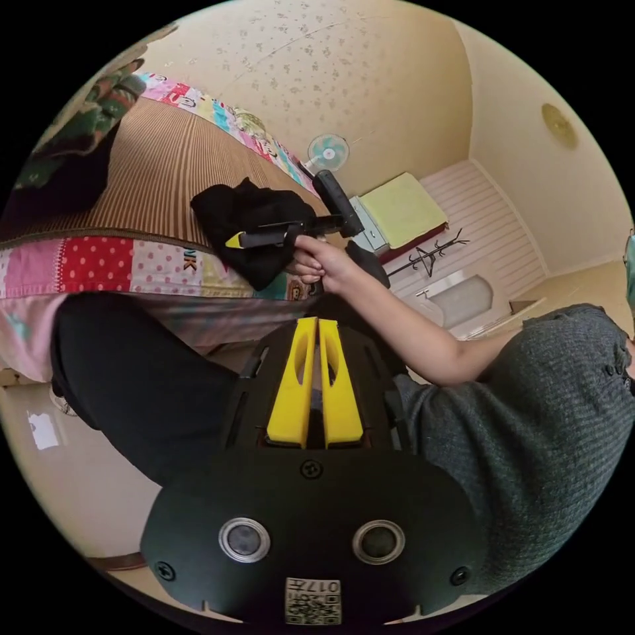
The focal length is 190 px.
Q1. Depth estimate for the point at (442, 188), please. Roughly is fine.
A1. roughly 83 in

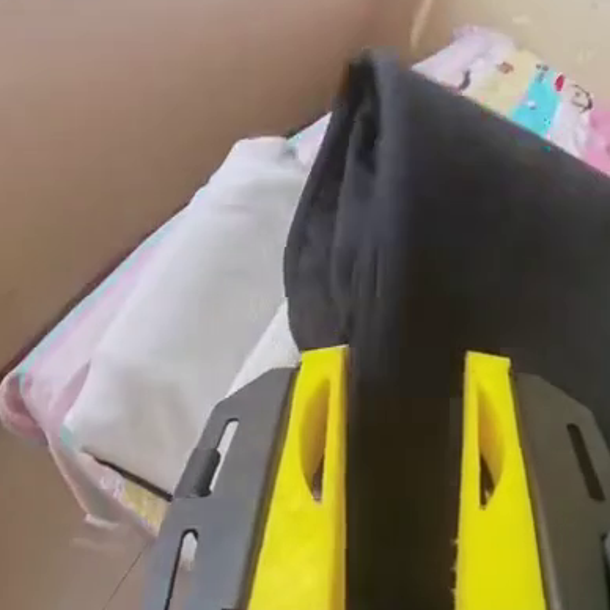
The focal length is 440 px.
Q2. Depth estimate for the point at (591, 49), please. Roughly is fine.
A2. roughly 47 in

